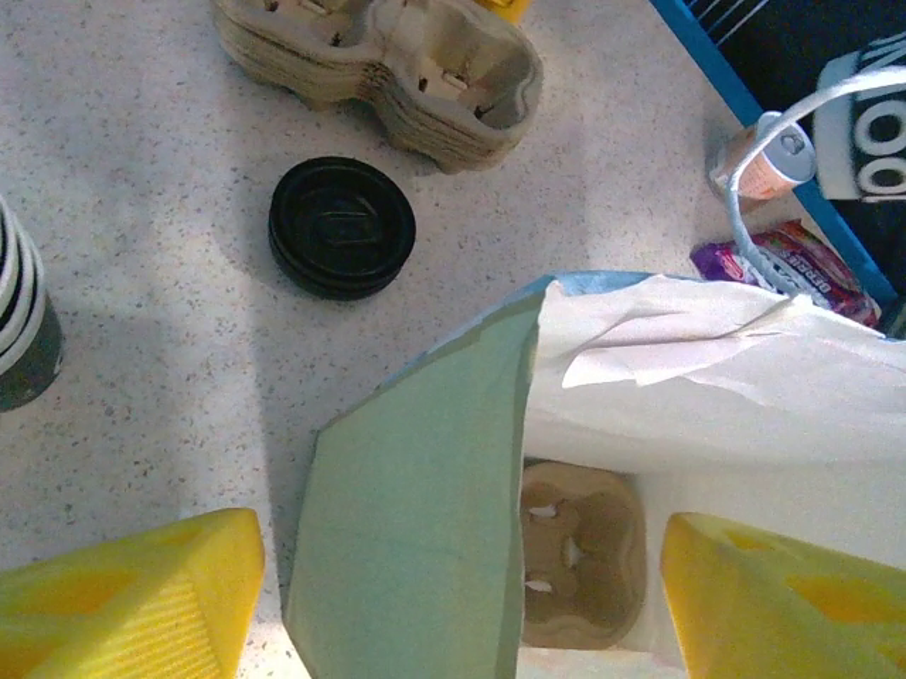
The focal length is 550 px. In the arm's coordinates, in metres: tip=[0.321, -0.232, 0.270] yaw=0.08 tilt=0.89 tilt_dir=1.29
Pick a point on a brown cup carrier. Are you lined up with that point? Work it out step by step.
Brown cup carrier: at (581, 512)
Spot straight below the gripper: (283, 532)
Offset right in the image ≈ 0.194 m
Offset up in the image ≈ 0.016 m
Image right, in the arm's axes = (cos(yaw), sin(yaw)) = (cos(0.08), sin(0.08)) = (0.997, 0.080)
Image up, in the arm's axes = (-sin(yaw), cos(yaw)) = (-0.080, 0.997)
Move = offset right · image right + offset up · image up = 0.194 · (0.997, 0.080) + 0.016 · (-0.080, 0.997) = (0.192, 0.031) m
Goal = tip + move = (0.321, -0.232) + (0.192, 0.031) = (0.513, -0.201) m
Length of the move = √(0.192² + 0.031²) = 0.194 m
Lined up (within 0.02 m)? 0.194 ≥ 0.02, so no
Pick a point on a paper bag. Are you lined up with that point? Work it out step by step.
Paper bag: at (787, 371)
Spot straight below the gripper: (283, 532)
Offset right in the image ≈ 0.113 m
Offset up in the image ≈ 0.048 m
Image right, in the arm's axes = (cos(yaw), sin(yaw)) = (cos(0.08), sin(0.08)) = (0.997, 0.080)
Image up, in the arm's axes = (-sin(yaw), cos(yaw)) = (-0.080, 0.997)
Move = offset right · image right + offset up · image up = 0.113 · (0.997, 0.080) + 0.048 · (-0.080, 0.997) = (0.109, 0.057) m
Goal = tip + move = (0.321, -0.232) + (0.109, 0.057) = (0.430, -0.175) m
Length of the move = √(0.109² + 0.057²) = 0.123 m
Lined up (within 0.02 m)? 0.123 ≥ 0.02, so no
